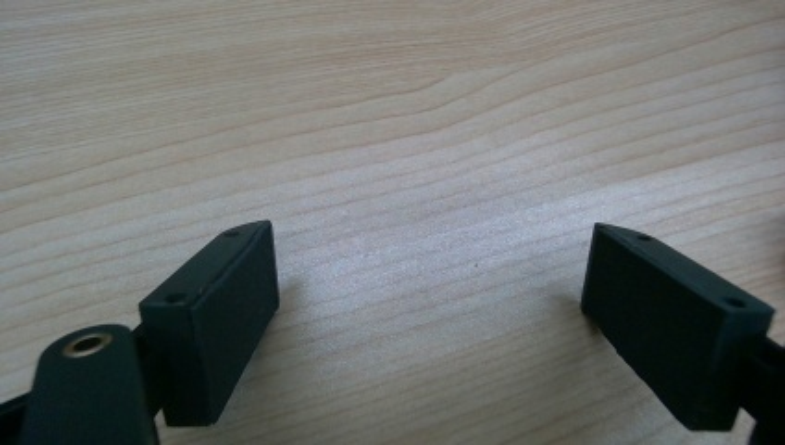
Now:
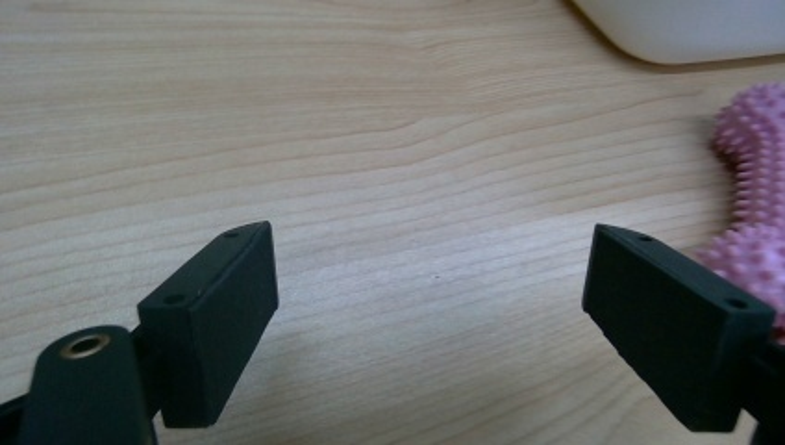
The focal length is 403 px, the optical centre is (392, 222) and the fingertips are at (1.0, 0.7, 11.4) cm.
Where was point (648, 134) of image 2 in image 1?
[741, 70]
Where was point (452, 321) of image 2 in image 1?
[492, 315]
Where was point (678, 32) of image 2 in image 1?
out of view
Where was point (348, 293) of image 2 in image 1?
[370, 289]
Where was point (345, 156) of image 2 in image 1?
[362, 126]
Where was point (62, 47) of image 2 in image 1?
[54, 29]
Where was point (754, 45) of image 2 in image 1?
out of view
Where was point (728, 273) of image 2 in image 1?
out of view
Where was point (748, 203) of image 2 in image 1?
out of view
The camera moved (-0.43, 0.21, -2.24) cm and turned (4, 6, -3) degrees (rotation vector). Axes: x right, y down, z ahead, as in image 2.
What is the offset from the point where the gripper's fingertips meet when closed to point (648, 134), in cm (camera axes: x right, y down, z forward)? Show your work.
Same point in image 1: (741, 70)
Lens distortion: small
With the camera's turn undone = (741, 70) rotated by (-4, -6, 3) degrees = (673, 127)
Parallax in x = 673 − 648 = 25 px
Pixels from centre = 673 − 392 = 281 px
Depth = (focal length × move right − pixels from centre × move ahead) / parallax = (403 × (-0.43) − 281 × (-2.24)) / 25 = (-173.29 − (-629.44)) / 25 = 456.15 / 25 = 18.2 cm
Right of the camera = (x − centre x) × depth / focal length = (648 − 392) × 18.2 / 403 = 11.6 cm
Down from the camera = (y − centre y) × depth / focal length = (134 − 222) × 18.2 / 403 = -4.0 cm
Offset = (right, down, depth) − fingertips = (11.6, -4.0, 18.2) − (1.0, 0.7, 11.4) = (10.6, -4.7, 6.8) cm
If I closed now, would that point be between the fingertips? no
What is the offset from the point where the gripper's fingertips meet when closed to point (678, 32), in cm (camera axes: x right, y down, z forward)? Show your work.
Same point in image 1: out of view, so can't triangulate
Depth ≈ 18.5 cm
Right of the camera ≈ 13.3 cm
Down from the camera ≈ -8.8 cm
Offset = (right, down, depth) − fingertips = (13.3, -8.8, 18.5) − (1.0, 0.7, 11.4) = (12.3, -9.5, 7.1) cm
If I closed now, would that point be between the fingertips? no
